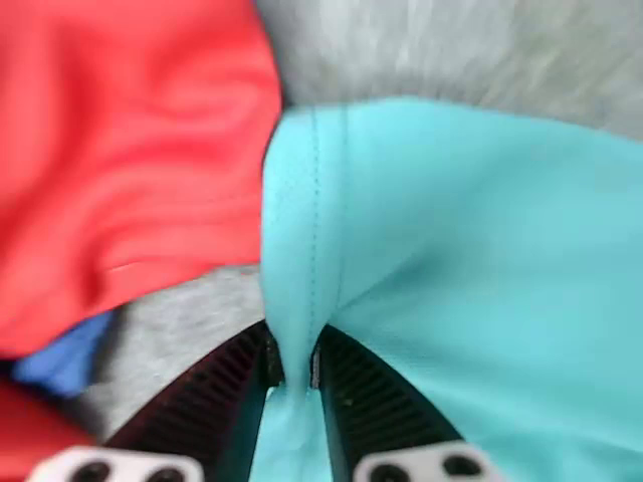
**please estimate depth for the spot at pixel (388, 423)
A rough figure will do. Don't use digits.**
nine centimetres

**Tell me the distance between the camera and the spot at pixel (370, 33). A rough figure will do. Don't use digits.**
eleven centimetres

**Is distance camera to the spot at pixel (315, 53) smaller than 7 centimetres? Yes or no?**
no

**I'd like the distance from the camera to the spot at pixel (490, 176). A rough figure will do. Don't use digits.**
twelve centimetres

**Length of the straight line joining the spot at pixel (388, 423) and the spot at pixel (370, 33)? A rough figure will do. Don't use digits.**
nine centimetres

